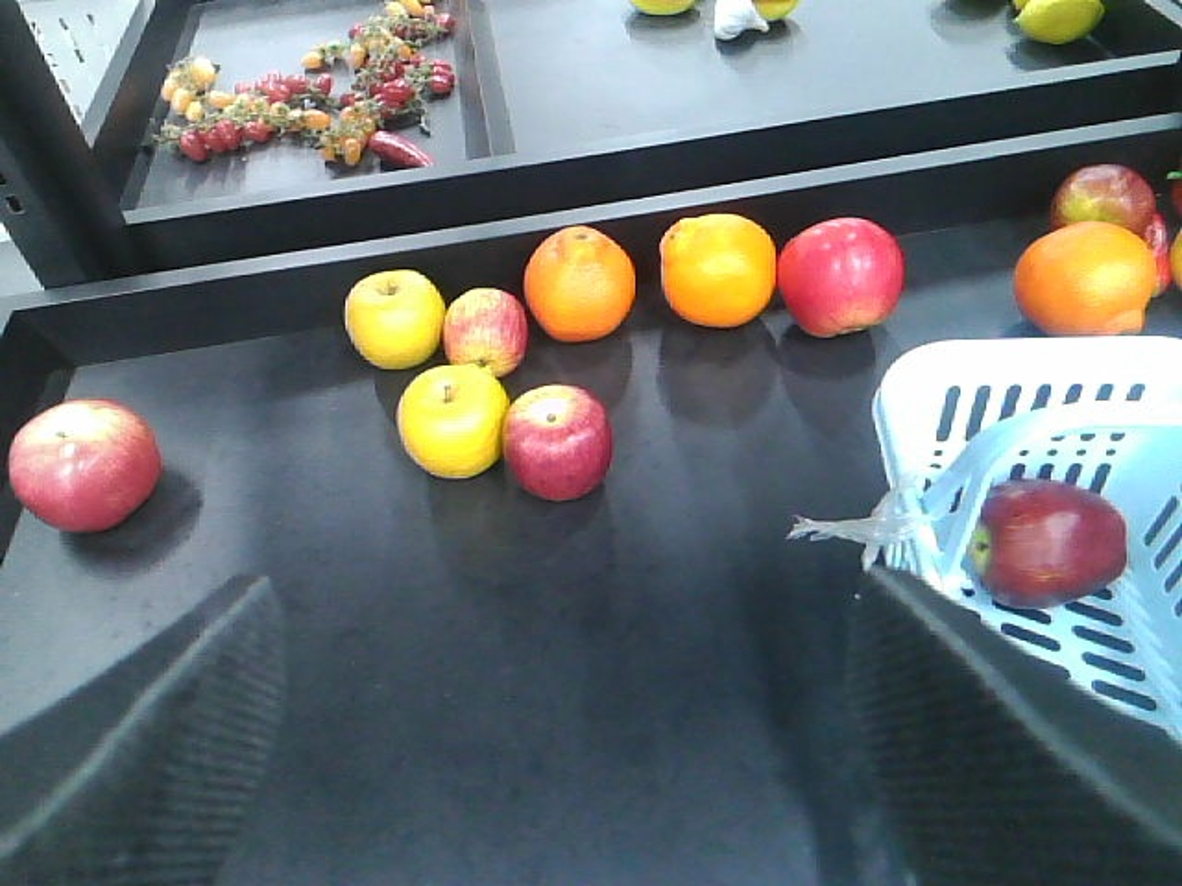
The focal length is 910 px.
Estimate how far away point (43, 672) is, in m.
0.581
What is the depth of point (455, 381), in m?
0.647
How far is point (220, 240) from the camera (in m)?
0.845
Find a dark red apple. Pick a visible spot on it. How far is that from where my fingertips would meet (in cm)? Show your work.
Where the fingertips would meet: at (570, 629), depth ≈ 12.0 cm
Dark red apple: at (1048, 545), depth ≈ 51.0 cm
Forward = object depth − fingertip depth = 51.0 − 12.0 = 39.0 cm
Right of the fingertips ≈ 26.5 cm
Down from the fingertips ≈ 4.9 cm
Straight-line distance = √(forward² + right² + down²) = √(39.0² + 26.5² + 4.9²) = 47.4 cm
